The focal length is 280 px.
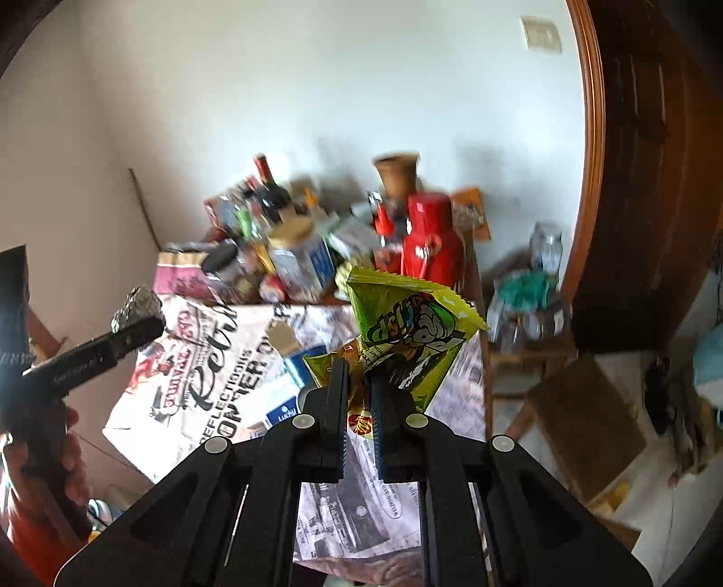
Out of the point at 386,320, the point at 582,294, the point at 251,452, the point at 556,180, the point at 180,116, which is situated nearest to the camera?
the point at 251,452

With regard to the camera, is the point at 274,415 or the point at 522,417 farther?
the point at 522,417

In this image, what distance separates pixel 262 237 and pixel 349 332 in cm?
30.3

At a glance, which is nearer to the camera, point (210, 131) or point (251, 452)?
point (251, 452)

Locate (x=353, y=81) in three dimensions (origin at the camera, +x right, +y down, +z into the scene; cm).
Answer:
(0.1, -51.4, 50.9)

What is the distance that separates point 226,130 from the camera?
643 millimetres

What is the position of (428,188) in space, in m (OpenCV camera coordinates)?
(0.197, -0.288, 0.669)

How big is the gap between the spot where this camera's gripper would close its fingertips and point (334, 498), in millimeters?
260

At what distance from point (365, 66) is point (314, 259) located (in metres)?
0.48

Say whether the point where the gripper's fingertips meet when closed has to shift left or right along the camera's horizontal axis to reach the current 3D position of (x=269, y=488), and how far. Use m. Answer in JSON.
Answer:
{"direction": "left", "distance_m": 0.021}

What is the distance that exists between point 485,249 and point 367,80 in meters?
0.56

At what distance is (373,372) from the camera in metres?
0.12

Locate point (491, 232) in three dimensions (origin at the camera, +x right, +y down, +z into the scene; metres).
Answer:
(0.394, -0.188, 0.707)

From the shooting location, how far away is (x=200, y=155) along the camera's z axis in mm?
709

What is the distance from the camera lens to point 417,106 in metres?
0.53

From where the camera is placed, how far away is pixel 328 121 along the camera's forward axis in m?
0.60

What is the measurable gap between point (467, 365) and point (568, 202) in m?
0.60

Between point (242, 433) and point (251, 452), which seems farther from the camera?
point (242, 433)

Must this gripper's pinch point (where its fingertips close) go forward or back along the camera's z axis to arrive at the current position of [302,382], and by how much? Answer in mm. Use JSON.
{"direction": "forward", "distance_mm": 215}

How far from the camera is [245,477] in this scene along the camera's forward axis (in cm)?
6.3

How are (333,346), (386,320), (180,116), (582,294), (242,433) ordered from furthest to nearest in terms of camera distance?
(582,294)
(180,116)
(333,346)
(242,433)
(386,320)

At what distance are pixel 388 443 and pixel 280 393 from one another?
1.217 feet

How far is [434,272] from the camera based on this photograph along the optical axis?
0.41 meters

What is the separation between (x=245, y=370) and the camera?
474mm

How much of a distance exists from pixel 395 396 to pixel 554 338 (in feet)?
2.54

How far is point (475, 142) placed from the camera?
21.75 inches

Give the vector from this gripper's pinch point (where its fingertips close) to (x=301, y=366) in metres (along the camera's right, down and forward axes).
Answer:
(-0.068, 0.052, 0.221)
